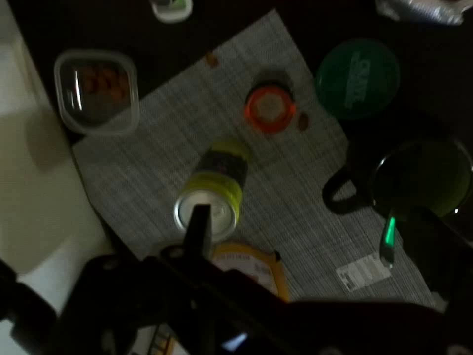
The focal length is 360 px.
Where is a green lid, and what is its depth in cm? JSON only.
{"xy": [358, 70], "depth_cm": 37.7}
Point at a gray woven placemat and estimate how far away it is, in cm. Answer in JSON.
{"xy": [137, 165], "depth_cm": 45.6}
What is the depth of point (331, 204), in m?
0.37
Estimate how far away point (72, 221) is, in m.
0.45
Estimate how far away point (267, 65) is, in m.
0.39
